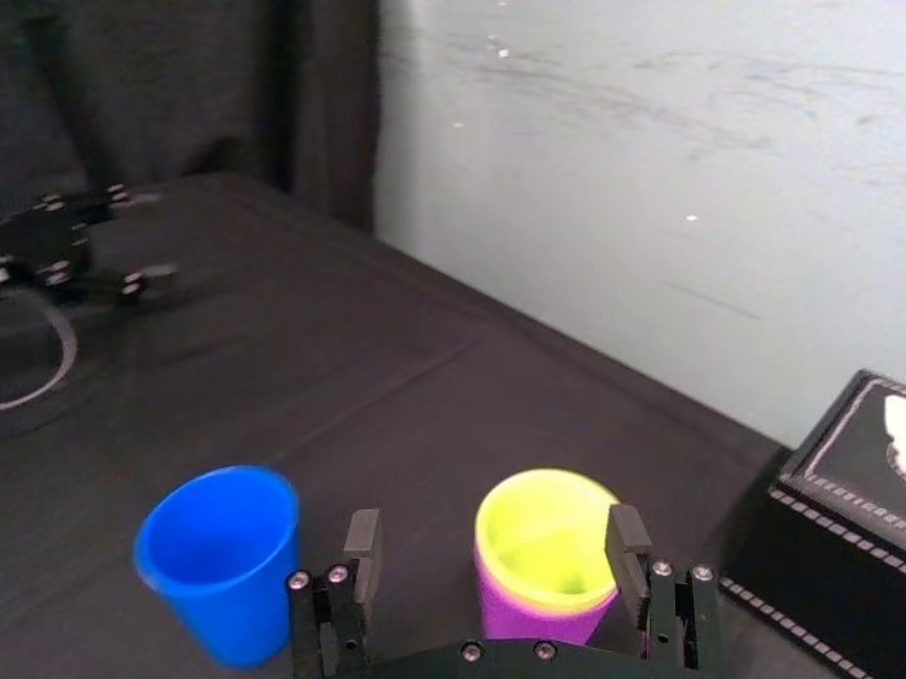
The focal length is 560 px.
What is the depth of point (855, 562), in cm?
24.3
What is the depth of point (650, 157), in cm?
66.1
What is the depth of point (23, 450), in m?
0.377
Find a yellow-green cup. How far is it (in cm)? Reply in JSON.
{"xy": [545, 543], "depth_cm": 27.6}
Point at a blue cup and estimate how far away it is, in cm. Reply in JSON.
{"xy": [220, 559], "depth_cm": 28.1}
